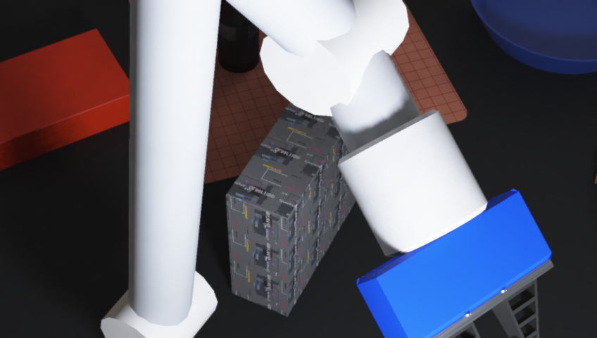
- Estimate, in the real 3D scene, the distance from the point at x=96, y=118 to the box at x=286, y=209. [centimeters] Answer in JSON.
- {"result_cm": 34}
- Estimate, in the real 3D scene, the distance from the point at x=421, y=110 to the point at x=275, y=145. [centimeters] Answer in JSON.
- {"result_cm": 30}
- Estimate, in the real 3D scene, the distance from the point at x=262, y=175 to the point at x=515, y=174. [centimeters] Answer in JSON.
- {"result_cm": 35}
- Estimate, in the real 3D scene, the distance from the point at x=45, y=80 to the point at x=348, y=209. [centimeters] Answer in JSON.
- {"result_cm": 37}
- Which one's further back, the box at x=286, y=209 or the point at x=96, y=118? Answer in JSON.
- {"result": "point at x=96, y=118"}
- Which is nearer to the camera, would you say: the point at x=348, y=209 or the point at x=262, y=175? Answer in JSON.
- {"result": "point at x=262, y=175"}
